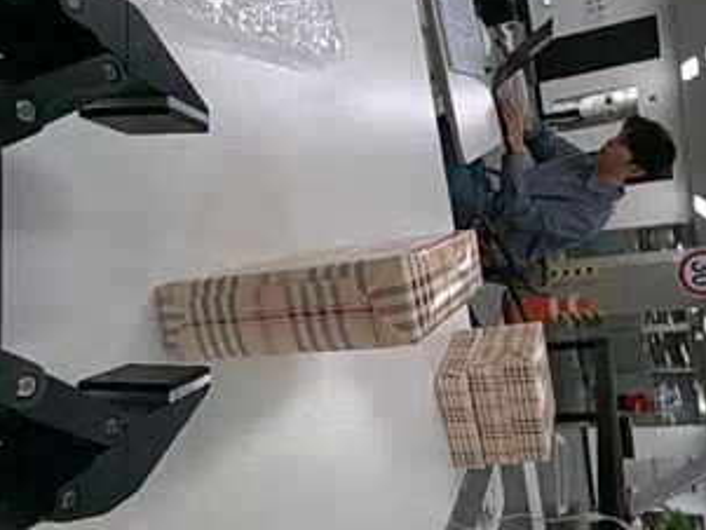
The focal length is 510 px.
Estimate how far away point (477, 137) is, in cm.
126.8
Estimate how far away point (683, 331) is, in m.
7.80
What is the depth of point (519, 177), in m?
1.72
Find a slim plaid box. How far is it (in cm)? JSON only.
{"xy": [310, 306], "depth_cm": 17.1}
